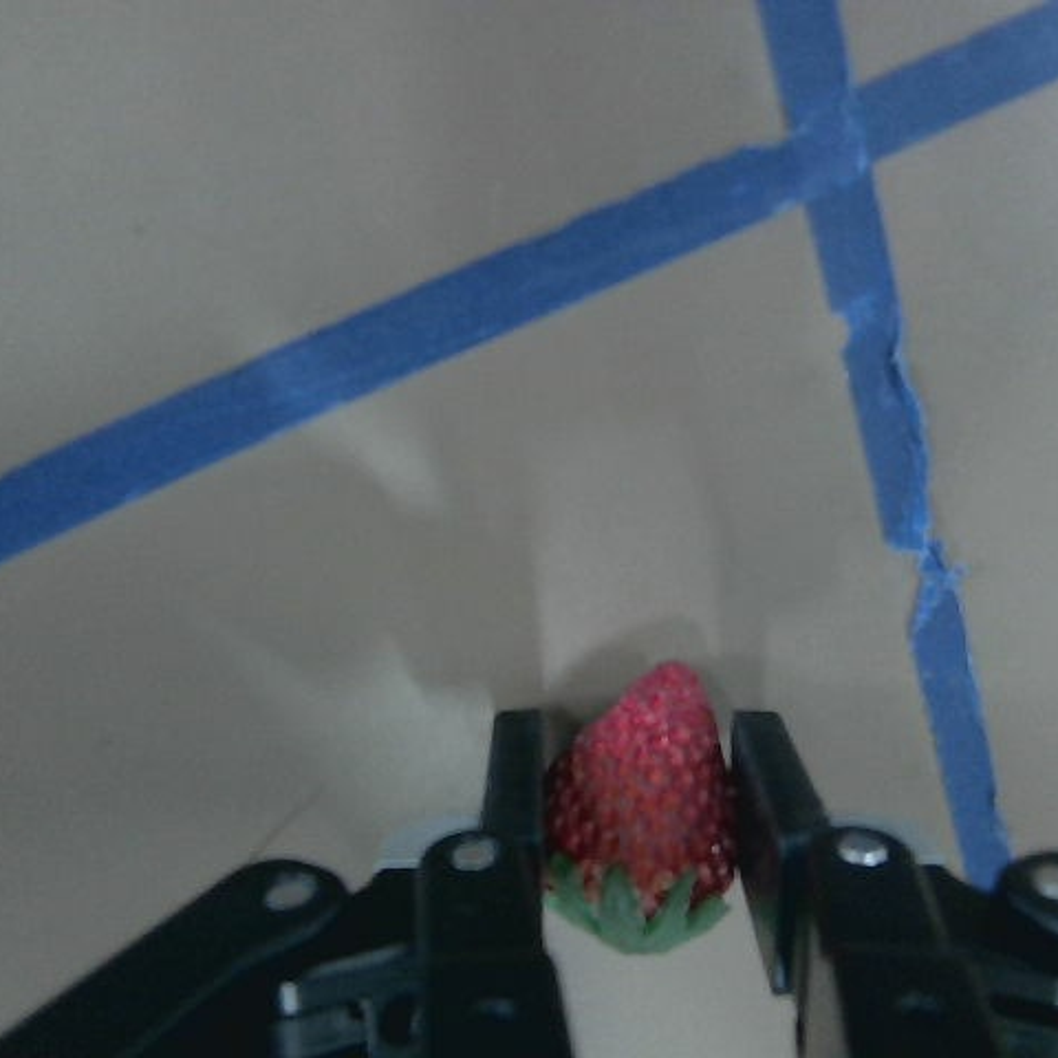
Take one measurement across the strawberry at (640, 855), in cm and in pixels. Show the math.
True size ≈ 3.7 cm
Edge pixels: (636, 683), (643, 951)
Size in pixels = sqrt((643 - 636)^2 + (951 - 683)^2) = 268 px
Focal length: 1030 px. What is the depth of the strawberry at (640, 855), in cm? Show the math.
Depth = focal length * true size / size in pixels = 1030 * 3.7 / 268 = 14.2 cm
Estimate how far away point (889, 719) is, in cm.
17.4
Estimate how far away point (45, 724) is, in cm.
13.7
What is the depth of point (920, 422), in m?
0.150
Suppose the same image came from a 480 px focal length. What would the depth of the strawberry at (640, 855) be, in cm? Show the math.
Depth = focal length * true size / size in pixels = 480 * 3.7 / 268 = 6.6 cm
